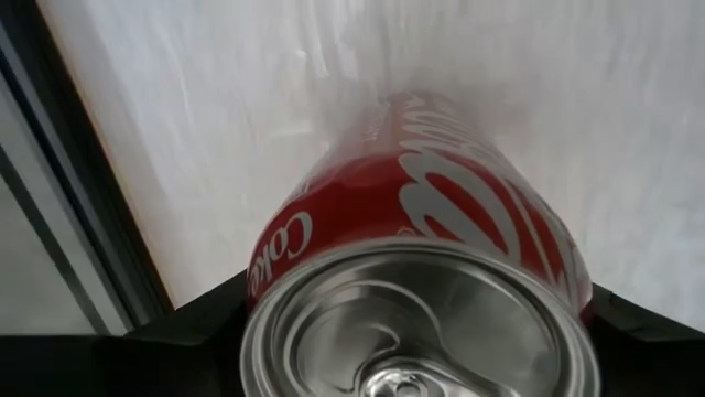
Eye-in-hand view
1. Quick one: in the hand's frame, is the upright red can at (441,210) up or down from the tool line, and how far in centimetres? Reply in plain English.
In the end effector frame, the vertical misalignment between the approach axis and the upright red can at (441,210) is 3 centimeters up.
